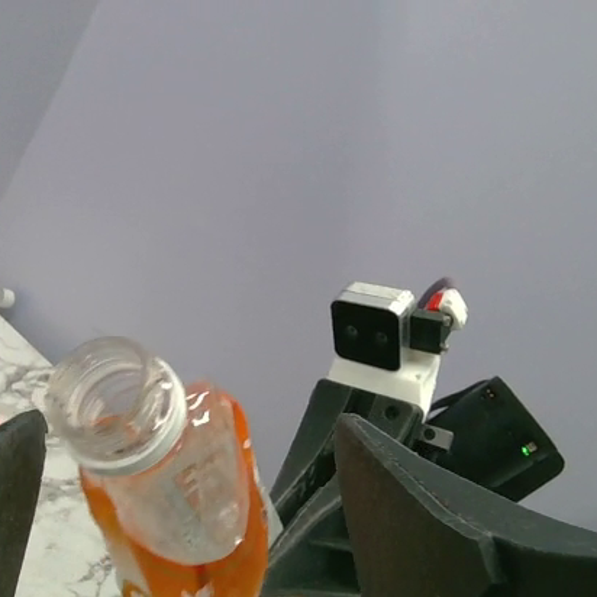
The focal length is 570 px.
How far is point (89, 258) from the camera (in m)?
0.87
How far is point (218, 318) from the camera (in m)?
0.81
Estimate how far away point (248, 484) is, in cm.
16.0
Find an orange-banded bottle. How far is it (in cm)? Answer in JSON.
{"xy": [160, 448], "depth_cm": 13.9}
